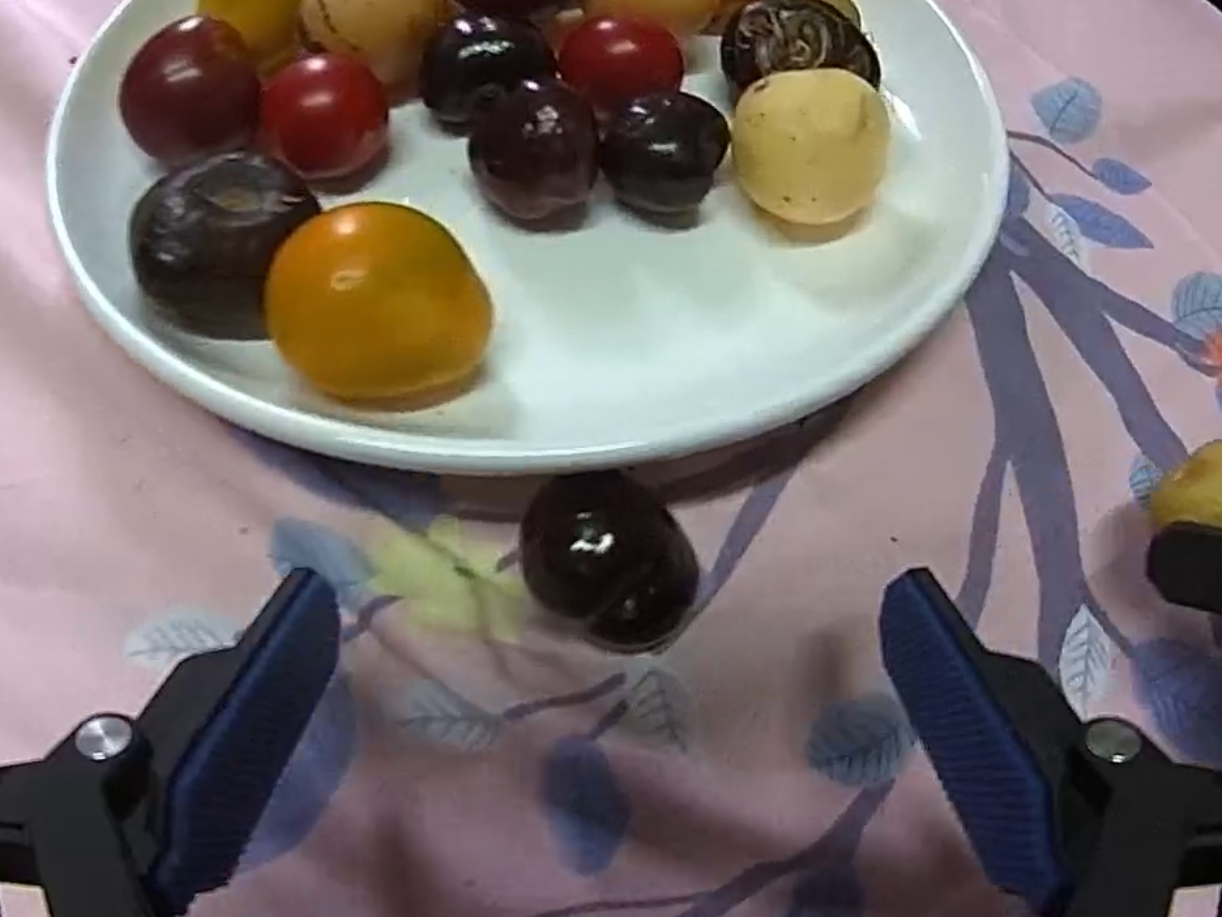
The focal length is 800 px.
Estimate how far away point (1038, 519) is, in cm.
15.9
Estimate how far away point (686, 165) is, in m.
0.178
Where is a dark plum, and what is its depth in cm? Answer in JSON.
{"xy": [609, 561], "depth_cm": 12.4}
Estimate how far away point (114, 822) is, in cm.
5.9
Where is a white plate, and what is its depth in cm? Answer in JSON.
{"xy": [919, 328], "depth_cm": 14.3}
